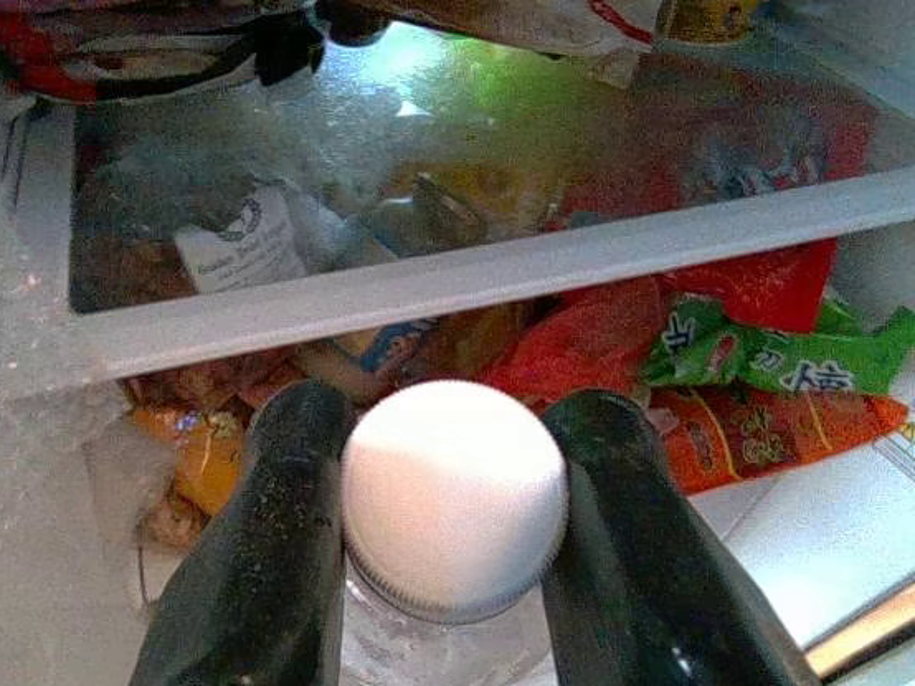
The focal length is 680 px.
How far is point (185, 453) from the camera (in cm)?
43.5
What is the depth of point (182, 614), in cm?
6.2
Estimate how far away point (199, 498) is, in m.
0.451
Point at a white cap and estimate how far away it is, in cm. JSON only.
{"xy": [455, 483], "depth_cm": 8.1}
